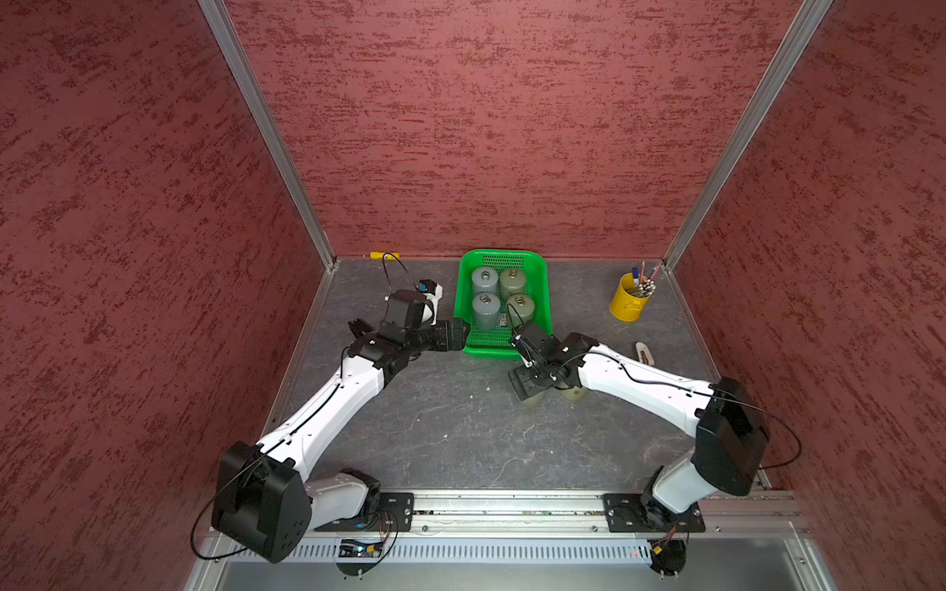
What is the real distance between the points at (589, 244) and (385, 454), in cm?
89.7
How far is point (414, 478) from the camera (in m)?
0.802
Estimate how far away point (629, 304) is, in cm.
101.1
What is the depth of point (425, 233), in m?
1.184
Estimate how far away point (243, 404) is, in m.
0.833
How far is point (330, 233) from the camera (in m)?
1.187
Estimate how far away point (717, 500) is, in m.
0.790
